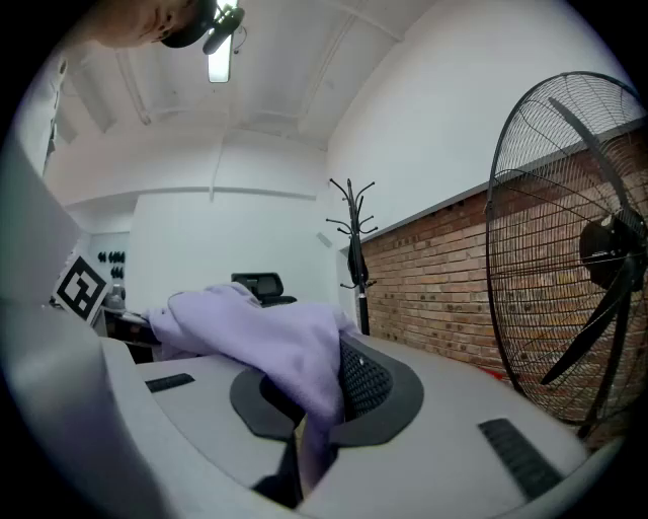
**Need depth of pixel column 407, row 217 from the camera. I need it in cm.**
88.0 cm

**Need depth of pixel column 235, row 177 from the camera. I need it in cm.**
150.5 cm

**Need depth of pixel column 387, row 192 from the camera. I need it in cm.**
102.5 cm

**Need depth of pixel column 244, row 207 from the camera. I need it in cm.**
153.3 cm

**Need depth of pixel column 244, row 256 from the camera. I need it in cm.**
145.8 cm

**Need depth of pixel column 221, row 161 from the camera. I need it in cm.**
145.1 cm

